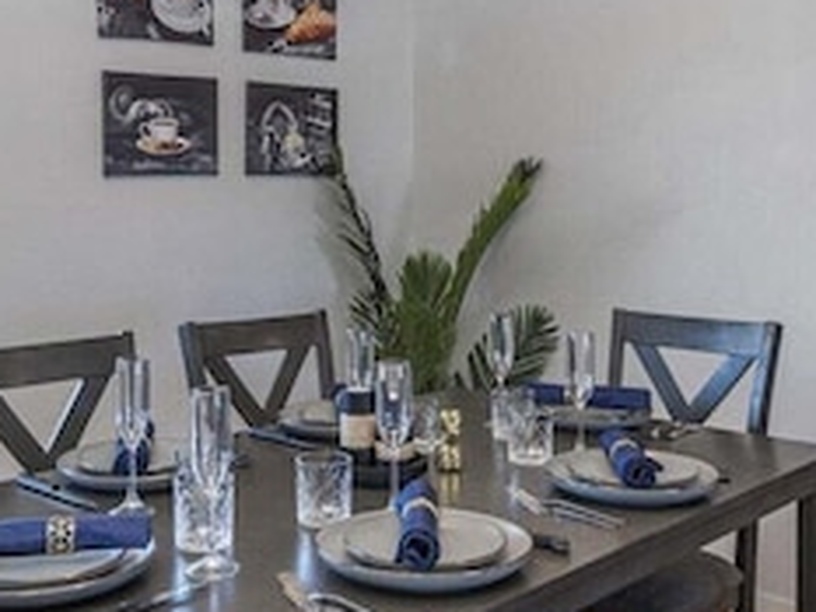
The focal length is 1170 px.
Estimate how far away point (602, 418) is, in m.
2.494
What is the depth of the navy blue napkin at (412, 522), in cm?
156.1
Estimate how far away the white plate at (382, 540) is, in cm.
167.4
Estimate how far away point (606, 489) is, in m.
1.965
